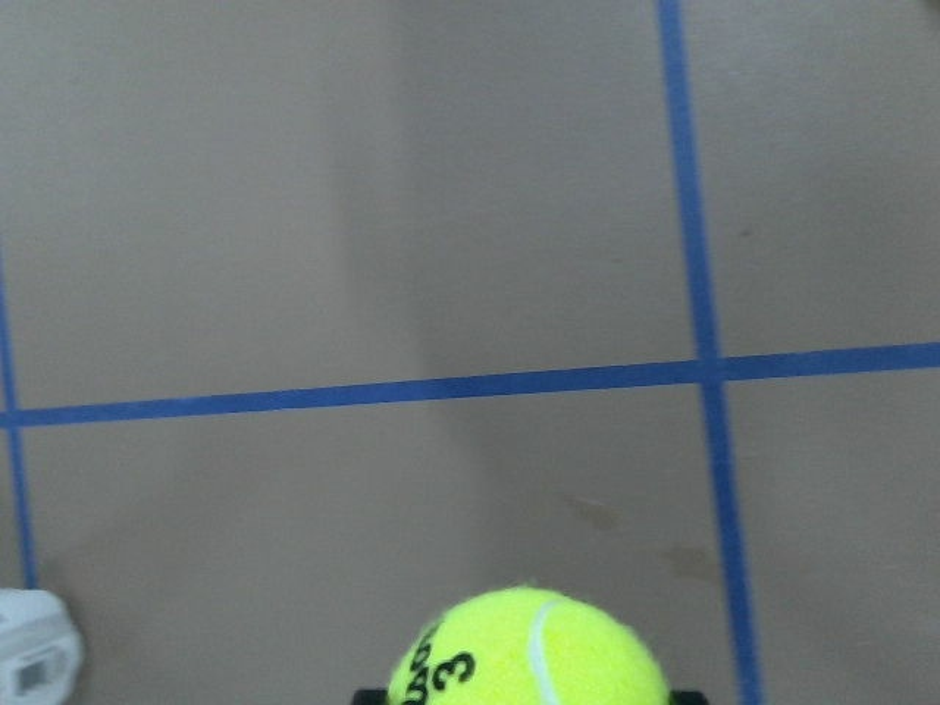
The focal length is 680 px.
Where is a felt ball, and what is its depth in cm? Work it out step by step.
Pixel: (514, 645)
Endpoints: (413, 645), (644, 645)
Apparent size = 644 − 413 = 231 px
Real size ≈ 5.2 cm
Distance = focal length × real size ÷ apparent size = 680 × 5.2 ÷ 231 = 15.3 cm
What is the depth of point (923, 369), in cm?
29.2
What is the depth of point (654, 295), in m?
0.329
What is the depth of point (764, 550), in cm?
31.7
